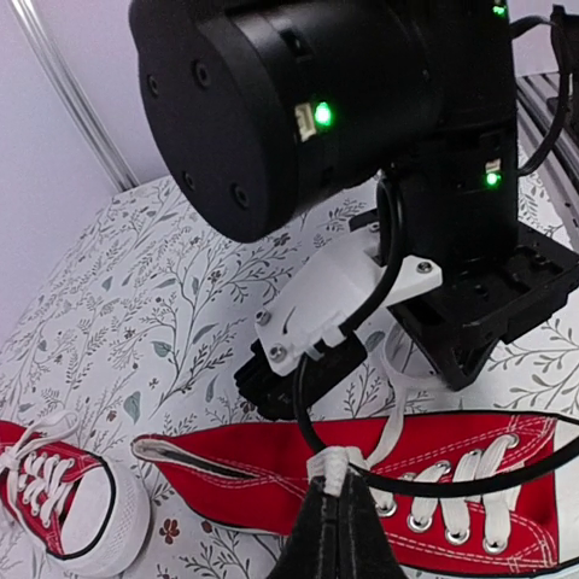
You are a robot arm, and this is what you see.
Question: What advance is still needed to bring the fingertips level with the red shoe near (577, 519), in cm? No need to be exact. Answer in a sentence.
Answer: The along-axis distance from the fingertips to the red shoe near (577, 519) works out to 1 cm.

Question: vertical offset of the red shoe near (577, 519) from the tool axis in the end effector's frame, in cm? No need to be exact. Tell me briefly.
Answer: Go 5 cm down.

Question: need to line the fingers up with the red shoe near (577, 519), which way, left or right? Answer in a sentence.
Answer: Horizontally, the red shoe near (577, 519) is offset from the gripper to the right.

